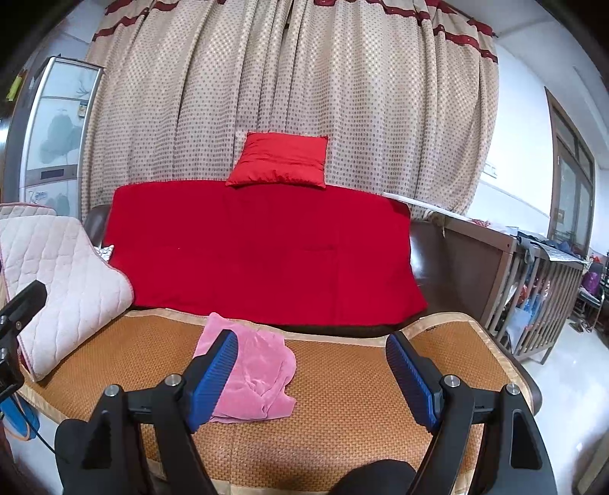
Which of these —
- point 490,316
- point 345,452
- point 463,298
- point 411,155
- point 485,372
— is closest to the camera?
point 345,452

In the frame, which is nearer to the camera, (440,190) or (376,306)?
(376,306)

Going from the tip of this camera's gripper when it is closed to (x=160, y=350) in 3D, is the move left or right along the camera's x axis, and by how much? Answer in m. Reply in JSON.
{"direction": "left", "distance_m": 0.427}

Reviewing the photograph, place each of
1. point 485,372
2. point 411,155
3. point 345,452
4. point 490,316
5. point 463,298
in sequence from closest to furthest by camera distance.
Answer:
point 345,452 → point 485,372 → point 490,316 → point 463,298 → point 411,155

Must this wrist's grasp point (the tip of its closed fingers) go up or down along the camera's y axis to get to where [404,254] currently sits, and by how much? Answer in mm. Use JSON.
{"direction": "up", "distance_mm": 89}

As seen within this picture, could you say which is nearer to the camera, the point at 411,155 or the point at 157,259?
the point at 157,259

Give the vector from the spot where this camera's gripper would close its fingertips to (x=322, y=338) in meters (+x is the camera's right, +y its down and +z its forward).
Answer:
(0.046, 0.198, 0.619)

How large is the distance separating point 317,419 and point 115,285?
820 mm

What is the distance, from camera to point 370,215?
944mm

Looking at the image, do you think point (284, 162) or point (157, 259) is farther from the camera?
point (284, 162)

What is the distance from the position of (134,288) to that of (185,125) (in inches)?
34.86

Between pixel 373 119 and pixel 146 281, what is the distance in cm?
131.3

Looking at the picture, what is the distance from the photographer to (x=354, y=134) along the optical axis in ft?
3.588

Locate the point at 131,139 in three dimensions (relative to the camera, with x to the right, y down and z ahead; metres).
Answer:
(-1.050, -0.757, 0.938)

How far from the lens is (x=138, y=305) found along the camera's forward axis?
0.747 m

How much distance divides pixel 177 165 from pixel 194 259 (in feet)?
2.087

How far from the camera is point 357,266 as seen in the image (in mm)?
883

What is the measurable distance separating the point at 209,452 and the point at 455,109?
76.32 inches

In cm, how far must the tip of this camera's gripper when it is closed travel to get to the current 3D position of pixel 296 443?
40.2

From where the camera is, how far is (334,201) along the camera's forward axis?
0.939 meters

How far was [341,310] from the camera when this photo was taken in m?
0.825

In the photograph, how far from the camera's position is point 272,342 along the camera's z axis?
58.0 centimetres

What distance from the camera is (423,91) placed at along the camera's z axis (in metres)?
0.979

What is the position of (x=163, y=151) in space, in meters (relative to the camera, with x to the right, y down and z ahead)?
(-0.805, -0.649, 1.011)

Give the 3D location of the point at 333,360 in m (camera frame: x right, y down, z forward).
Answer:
(0.075, 0.271, 0.644)

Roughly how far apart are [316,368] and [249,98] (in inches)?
50.90

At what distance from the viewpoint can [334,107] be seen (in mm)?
1030
